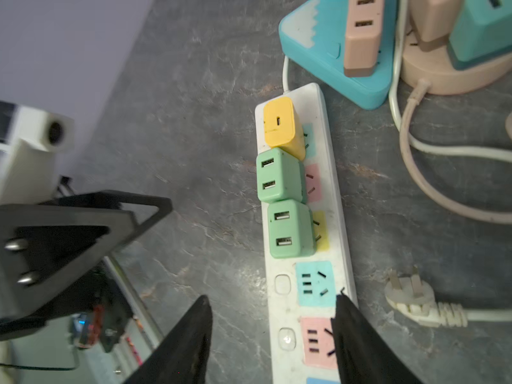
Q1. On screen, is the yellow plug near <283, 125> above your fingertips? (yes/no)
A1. Yes.

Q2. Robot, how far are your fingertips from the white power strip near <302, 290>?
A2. Roughly 10.8 centimetres.

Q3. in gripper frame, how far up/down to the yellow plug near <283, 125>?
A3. Shift 5.1 centimetres up.

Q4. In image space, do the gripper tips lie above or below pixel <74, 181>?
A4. In the frame, the gripper tips are below pixel <74, 181>.

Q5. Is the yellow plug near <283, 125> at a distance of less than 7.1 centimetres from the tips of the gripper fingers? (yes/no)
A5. No.

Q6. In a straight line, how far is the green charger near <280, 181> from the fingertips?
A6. 9.3 centimetres away.

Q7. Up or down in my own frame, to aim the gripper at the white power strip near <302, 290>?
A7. Shift down.

